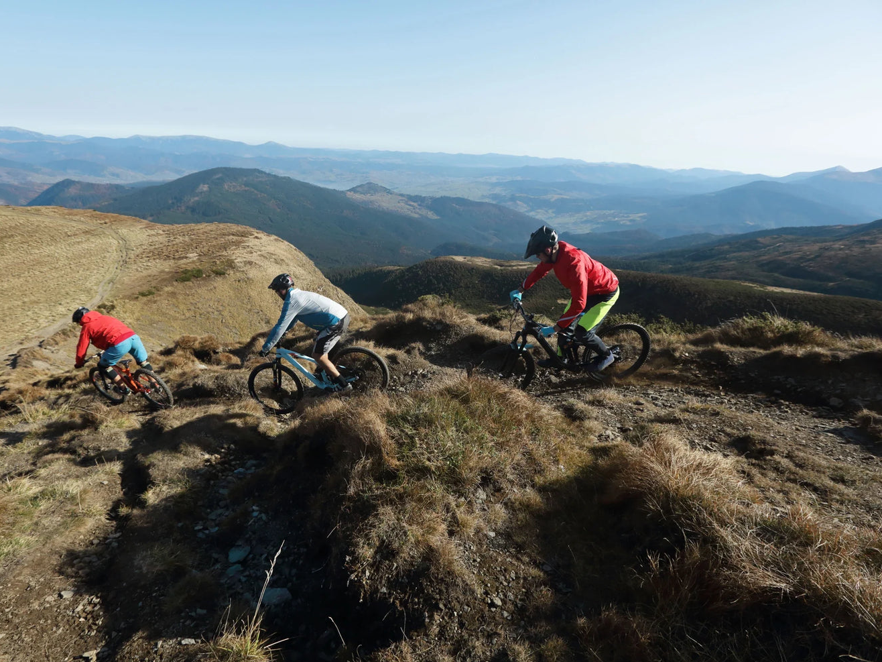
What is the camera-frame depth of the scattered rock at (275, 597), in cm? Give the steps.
Opposite edges: (263, 597), (291, 597)
Real span parallel to the image plane ≈ 29.4 cm
Apparent span = 291 - 263 = 28 px
Focal length ≈ 420 px
Distance from the camera = focal length × real span / apparent span = 420 × 29.4 / 28 = 441.0 cm
